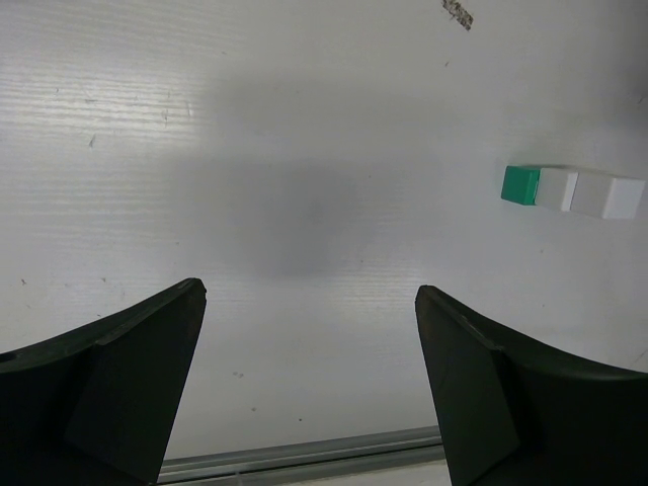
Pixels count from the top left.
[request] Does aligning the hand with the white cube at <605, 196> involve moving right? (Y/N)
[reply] Y.
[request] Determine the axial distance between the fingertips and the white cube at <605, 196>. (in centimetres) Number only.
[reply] 12.2
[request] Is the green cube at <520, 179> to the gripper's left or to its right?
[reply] right
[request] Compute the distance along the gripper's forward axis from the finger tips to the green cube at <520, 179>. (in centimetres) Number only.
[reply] 17.4
